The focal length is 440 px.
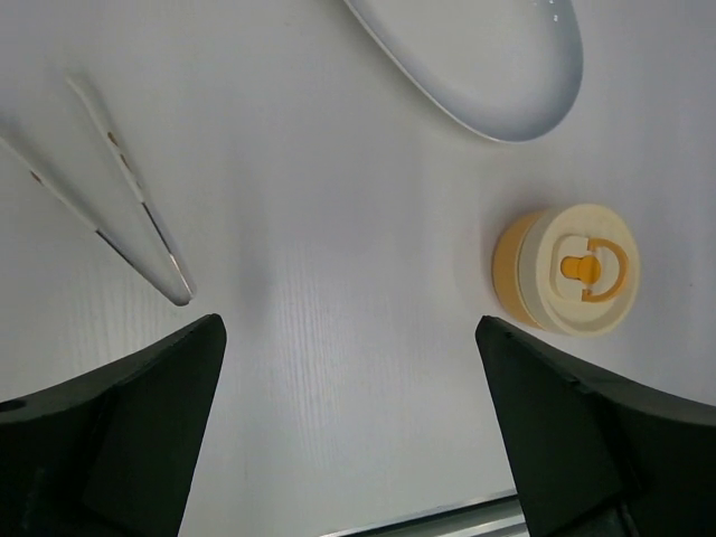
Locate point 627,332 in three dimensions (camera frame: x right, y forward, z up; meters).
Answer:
(0.292, 0.472, -0.066)

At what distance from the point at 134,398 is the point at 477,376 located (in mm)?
366

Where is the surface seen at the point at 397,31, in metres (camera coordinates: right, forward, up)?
(0.033, 0.377, 0.209)

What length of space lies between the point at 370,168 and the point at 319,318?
0.135 metres

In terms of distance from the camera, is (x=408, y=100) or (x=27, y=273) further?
(x=408, y=100)

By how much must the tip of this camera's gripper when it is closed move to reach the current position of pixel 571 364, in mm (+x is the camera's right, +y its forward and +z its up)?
(51, -49, -2)

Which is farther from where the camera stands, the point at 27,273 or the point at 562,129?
the point at 562,129

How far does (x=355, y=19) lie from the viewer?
1.211 ft

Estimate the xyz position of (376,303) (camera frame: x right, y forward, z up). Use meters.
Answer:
(0.014, 0.379, -0.027)

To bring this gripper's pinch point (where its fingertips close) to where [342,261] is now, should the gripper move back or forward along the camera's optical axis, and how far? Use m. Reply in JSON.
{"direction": "forward", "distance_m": 0.220}

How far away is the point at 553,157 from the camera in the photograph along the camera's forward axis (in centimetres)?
43.8

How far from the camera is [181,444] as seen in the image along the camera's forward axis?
113 millimetres

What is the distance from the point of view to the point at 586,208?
366 millimetres

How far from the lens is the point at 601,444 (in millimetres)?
77

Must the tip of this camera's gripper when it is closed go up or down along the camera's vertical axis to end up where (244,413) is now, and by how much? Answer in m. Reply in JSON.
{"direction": "down", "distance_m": 0.092}

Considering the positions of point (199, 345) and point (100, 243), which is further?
point (100, 243)

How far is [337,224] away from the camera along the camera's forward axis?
14.44 inches

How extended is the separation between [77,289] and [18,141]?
107 millimetres

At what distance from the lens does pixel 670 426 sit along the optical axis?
2.40 inches

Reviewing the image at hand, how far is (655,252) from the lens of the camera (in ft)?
1.589

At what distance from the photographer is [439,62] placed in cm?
39.1

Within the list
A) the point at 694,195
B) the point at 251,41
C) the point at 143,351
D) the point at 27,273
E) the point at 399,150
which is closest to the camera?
the point at 143,351

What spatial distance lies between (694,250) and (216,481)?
562 mm

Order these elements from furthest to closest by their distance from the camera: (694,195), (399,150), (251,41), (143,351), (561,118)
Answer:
(694,195) → (561,118) → (399,150) → (251,41) → (143,351)

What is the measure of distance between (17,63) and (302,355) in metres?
0.288

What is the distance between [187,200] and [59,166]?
8.6 cm

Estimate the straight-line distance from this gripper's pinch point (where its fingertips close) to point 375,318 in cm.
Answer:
23.1
